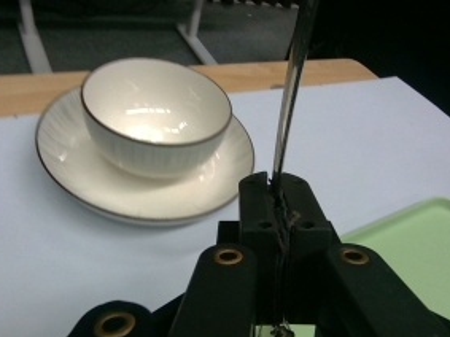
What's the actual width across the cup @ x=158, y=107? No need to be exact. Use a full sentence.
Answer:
To grasp the cup @ x=158, y=107, the gripper must open about 4 inches.
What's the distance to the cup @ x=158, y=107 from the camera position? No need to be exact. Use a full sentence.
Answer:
The distance between the lens and the cup @ x=158, y=107 is 12 inches.
